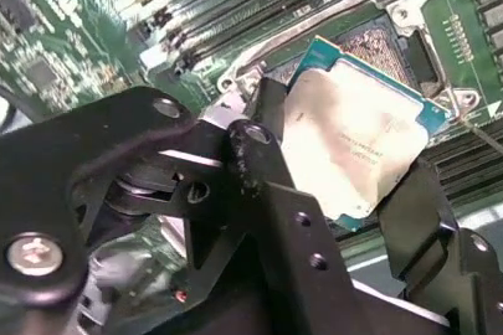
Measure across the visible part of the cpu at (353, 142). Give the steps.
Real span ≈ 4.2 cm
Opposite edges: (284, 103), (404, 172)
Span in pixels = √((404 − 284)² + (172 − 103)²) = 138 px
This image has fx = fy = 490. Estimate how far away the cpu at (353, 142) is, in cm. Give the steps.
Distance from the camera = focal length × real span / span in pixels = 490 × 4.2 / 138 = 14.9 cm
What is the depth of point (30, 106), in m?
0.228
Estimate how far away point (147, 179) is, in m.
0.105
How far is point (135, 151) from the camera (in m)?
0.094
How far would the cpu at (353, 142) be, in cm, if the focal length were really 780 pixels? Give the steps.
Distance from the camera = focal length × real span / span in pixels = 780 × 4.2 / 138 = 23.7 cm
